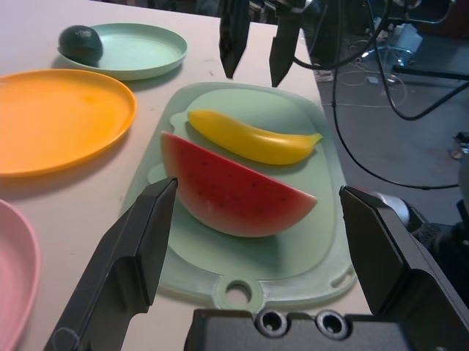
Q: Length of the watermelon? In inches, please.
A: 4.4 inches.
